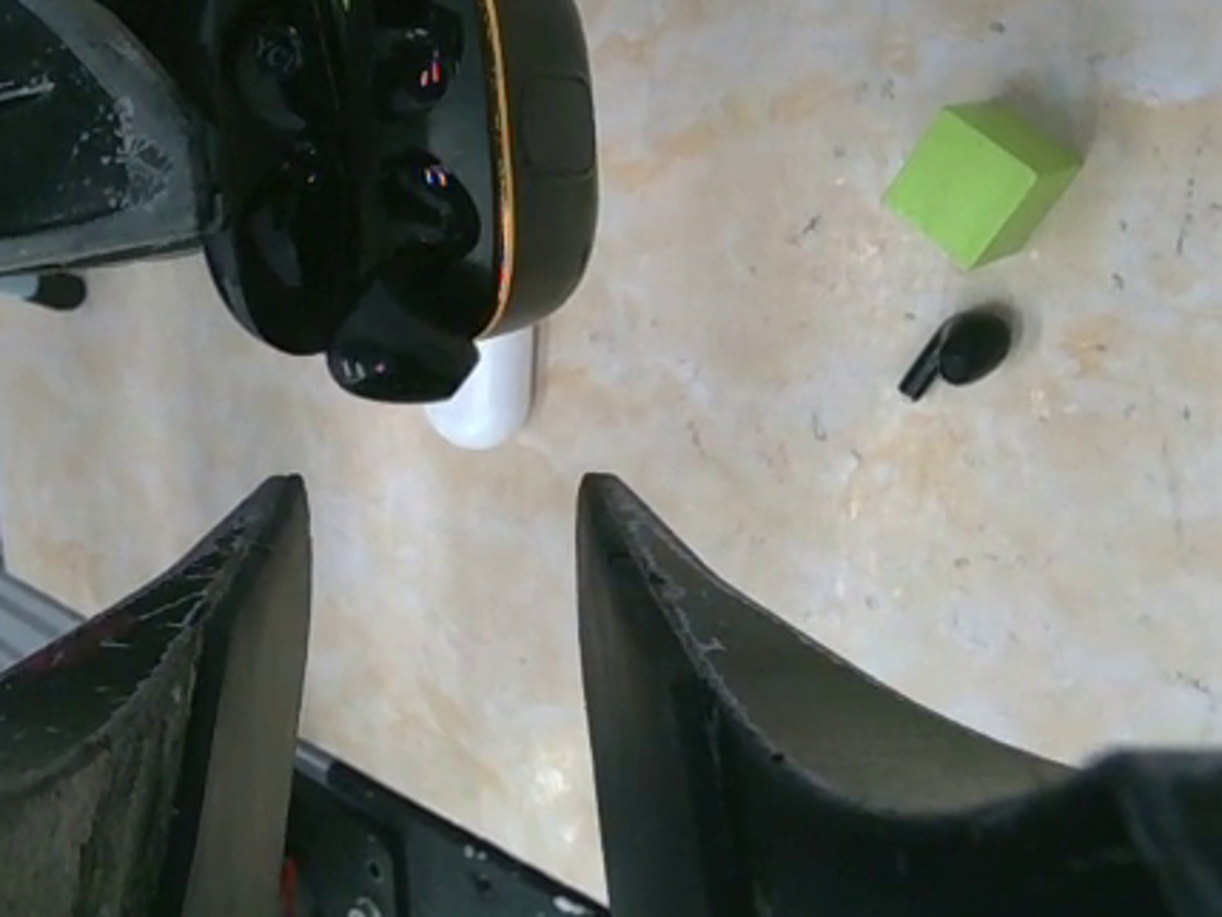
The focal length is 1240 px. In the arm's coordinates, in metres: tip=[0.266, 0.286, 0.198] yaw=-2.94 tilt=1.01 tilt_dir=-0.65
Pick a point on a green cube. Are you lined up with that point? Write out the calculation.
Green cube: at (984, 177)
Spot straight below the gripper: (1041, 317)
Gap right in the image ~ -0.004 m
Gap up in the image ~ 0.031 m
Image right, in the arm's axes = (cos(yaw), sin(yaw)) = (cos(-2.94), sin(-2.94)) = (-0.980, -0.200)
Image up, in the arm's axes = (-sin(yaw), cos(yaw)) = (0.200, -0.980)
Move = gap right * image right + gap up * image up = -0.004 * (-0.980, -0.200) + 0.031 * (0.200, -0.980) = (0.010, -0.030) m
New position = tip + move = (0.266, 0.286) + (0.010, -0.030) = (0.276, 0.256) m
Length of the move = sqrt(0.010**2 + (-0.030)**2) = 0.032 m
Lined up (within 0.02 m)? 0.032 >= 0.02, so no
